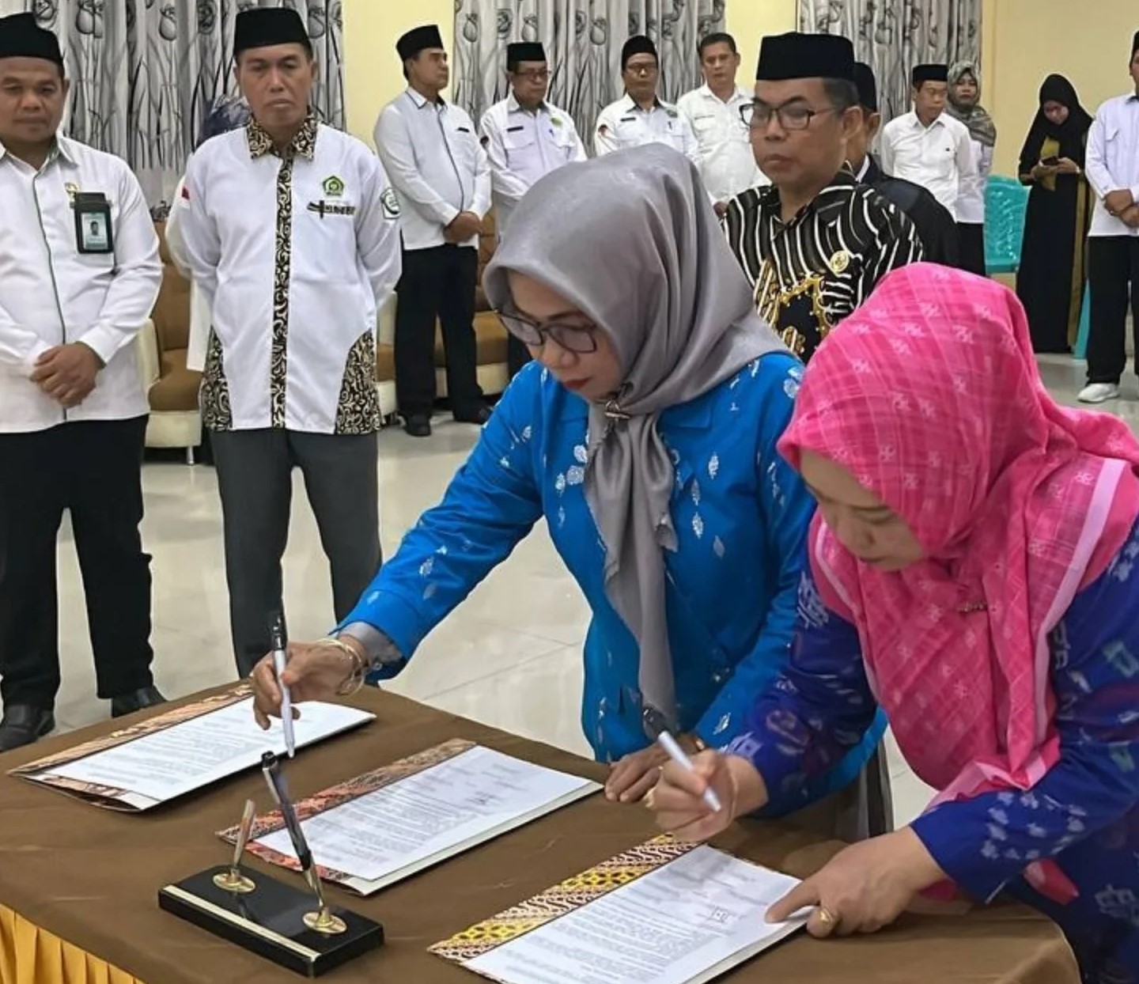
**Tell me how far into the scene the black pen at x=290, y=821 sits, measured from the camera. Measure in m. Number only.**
1.95

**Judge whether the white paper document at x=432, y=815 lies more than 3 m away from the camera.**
No

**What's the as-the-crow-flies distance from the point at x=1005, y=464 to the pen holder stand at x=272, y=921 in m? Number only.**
0.69

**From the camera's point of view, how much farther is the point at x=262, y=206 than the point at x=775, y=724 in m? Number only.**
1.75

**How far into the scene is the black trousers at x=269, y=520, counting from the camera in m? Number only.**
3.98

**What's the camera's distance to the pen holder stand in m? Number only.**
1.93

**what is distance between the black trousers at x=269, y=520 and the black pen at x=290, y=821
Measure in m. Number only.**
2.06

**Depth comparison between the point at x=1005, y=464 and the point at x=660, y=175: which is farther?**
point at x=660, y=175

